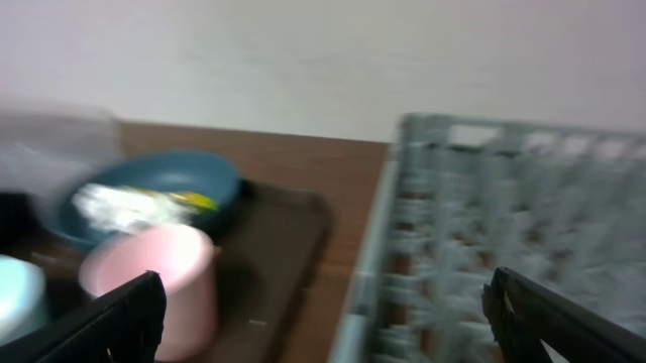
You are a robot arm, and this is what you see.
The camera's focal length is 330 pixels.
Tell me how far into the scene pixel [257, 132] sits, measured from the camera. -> 0.661 m
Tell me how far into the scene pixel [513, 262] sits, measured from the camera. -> 0.319 m
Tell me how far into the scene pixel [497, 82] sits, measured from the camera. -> 0.519 m
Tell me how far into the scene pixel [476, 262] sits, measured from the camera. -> 0.323 m
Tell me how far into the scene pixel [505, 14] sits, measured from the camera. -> 0.475 m
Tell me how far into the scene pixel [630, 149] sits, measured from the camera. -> 0.388 m
